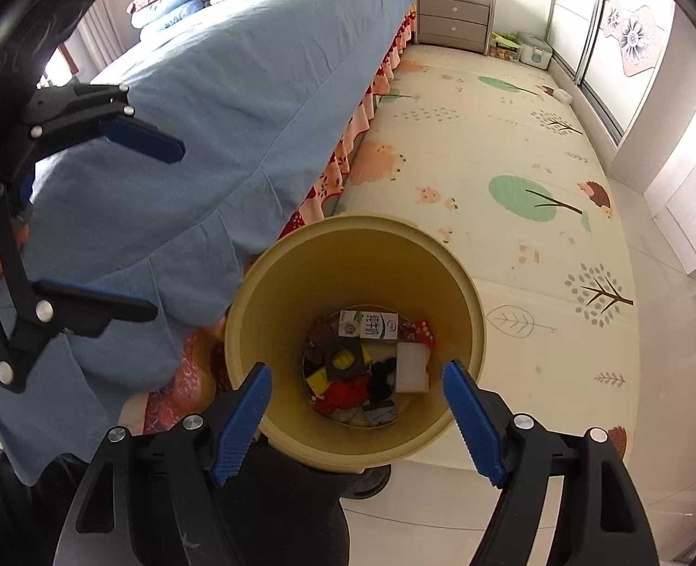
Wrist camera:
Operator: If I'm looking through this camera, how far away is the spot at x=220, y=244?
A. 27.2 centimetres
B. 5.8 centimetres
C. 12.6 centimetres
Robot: A
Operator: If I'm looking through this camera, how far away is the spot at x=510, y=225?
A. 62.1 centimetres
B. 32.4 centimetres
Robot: A
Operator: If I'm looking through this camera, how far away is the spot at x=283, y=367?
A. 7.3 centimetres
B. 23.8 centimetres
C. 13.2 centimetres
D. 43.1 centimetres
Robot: D
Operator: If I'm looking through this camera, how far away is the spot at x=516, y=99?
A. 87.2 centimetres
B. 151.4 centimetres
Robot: A
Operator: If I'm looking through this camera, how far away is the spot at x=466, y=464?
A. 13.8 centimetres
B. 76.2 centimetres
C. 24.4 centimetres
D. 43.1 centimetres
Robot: D
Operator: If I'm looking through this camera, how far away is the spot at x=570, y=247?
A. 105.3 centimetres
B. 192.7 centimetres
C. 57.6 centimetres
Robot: C
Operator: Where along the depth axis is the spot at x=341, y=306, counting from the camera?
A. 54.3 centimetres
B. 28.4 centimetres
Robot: A
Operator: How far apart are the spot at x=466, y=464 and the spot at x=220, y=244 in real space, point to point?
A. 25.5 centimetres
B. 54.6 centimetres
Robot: B
